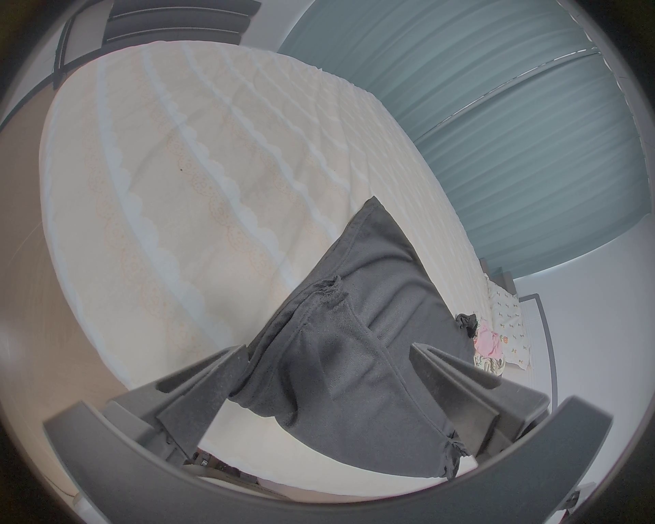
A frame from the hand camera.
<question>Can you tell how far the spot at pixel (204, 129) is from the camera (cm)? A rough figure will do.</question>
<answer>Somewhere near 14cm.</answer>
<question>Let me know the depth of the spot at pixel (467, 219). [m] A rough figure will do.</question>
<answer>1.31m, roughly.</answer>
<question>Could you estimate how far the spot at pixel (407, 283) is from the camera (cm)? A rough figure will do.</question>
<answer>Close to 27cm.</answer>
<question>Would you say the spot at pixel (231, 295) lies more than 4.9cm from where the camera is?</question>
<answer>yes</answer>
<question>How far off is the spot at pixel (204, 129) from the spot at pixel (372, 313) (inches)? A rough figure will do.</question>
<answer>Around 11in, point to point.</answer>
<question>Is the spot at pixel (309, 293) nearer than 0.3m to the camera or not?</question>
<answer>yes</answer>
